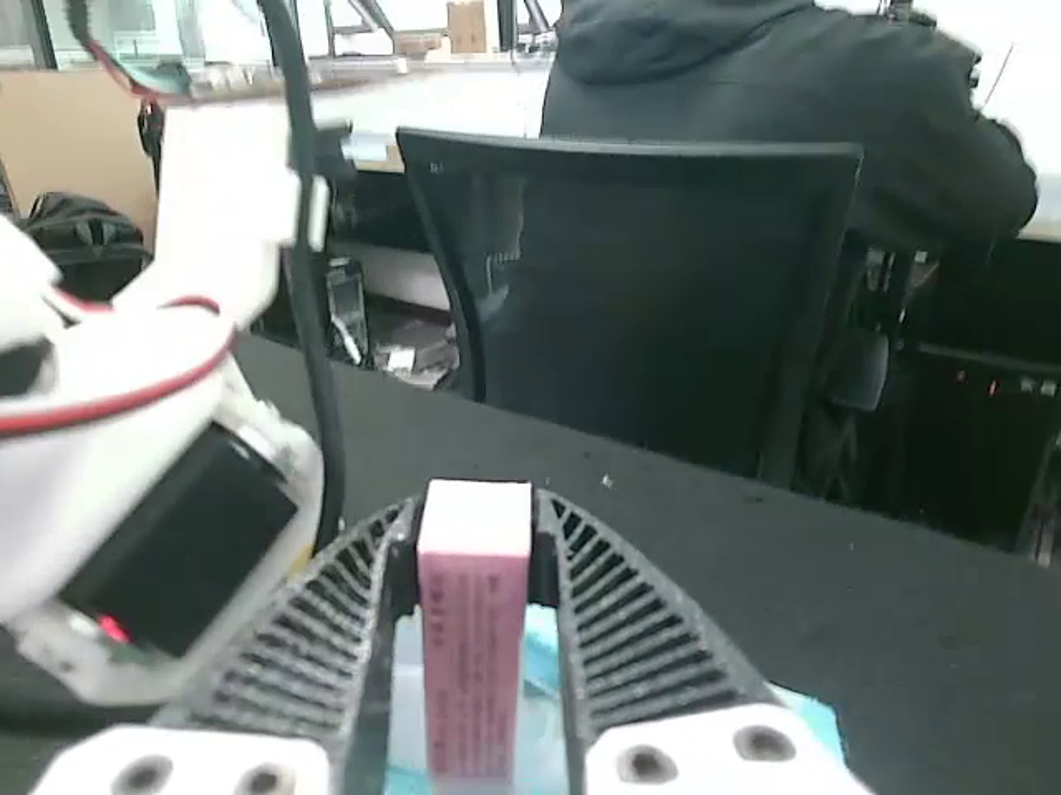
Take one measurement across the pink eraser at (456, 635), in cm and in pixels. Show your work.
Physical span: about 1.6 cm
Edge pixels: (422, 634), (520, 638)
Span in pixels = sqrt((520 - 422)^2 + (638 - 634)^2) = 98 px
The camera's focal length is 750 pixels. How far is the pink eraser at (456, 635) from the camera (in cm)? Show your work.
Depth = focal length * physical span / span in pixels = 750 * 1.6 / 98 = 12.2 cm
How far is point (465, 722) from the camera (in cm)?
13.8
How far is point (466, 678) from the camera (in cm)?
13.2
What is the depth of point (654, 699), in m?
0.084
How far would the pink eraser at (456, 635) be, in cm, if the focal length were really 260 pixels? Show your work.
Depth = focal length * physical span / span in pixels = 260 * 1.6 / 98 = 4.2 cm
